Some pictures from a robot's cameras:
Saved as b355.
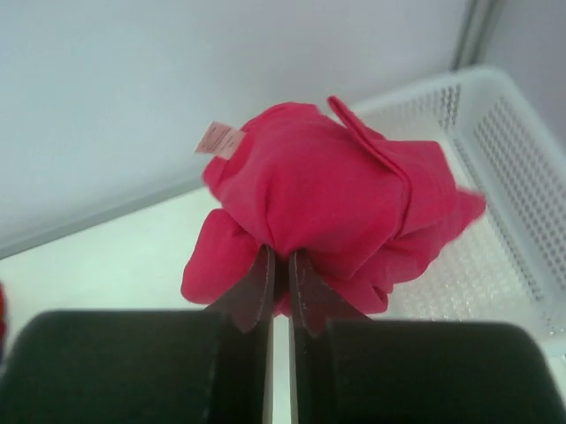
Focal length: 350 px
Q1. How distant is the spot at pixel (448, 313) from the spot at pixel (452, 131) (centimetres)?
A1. ~28.8 cm

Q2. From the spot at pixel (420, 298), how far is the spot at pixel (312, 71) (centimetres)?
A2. ~35.1 cm

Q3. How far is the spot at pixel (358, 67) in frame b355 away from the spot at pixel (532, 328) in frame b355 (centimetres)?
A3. ~41.9 cm

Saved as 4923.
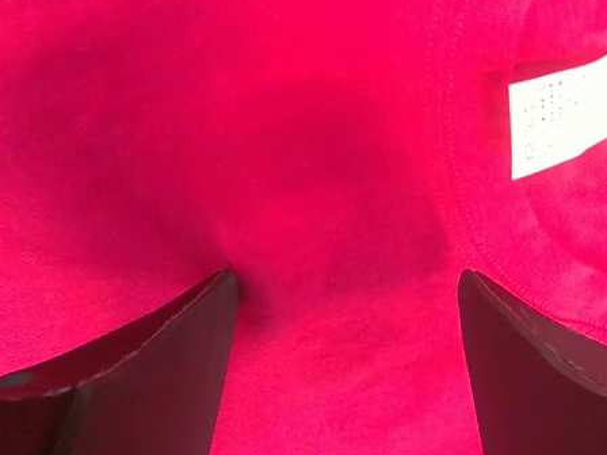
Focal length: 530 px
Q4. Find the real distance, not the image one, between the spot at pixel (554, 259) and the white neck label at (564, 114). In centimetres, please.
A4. ~4.6 cm

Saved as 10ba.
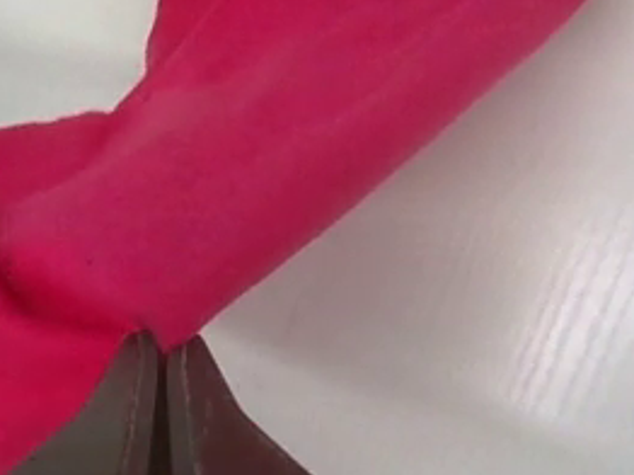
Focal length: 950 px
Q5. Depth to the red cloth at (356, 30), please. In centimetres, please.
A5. ~32.6 cm

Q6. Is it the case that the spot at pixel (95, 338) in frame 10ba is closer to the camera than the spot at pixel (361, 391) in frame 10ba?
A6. yes

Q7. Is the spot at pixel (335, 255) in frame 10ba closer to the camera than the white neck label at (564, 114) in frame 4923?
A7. no

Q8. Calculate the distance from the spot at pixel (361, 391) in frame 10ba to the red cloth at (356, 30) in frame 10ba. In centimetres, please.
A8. ~12.1 cm

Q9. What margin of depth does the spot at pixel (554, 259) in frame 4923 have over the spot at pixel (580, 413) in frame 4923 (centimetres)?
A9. ~9.5 cm

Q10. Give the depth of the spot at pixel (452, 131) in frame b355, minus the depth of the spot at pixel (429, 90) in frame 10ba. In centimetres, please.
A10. 23.6 cm

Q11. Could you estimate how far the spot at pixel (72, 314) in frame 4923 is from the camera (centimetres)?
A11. ~14.9 cm

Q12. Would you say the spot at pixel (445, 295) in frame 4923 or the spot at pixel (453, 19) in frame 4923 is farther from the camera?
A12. the spot at pixel (445, 295) in frame 4923

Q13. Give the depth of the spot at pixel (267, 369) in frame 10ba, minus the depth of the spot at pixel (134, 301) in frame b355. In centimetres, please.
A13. -24.7 cm

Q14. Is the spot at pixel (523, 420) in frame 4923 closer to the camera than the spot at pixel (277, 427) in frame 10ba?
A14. yes

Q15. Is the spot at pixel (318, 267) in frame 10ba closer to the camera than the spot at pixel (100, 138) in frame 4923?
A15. no

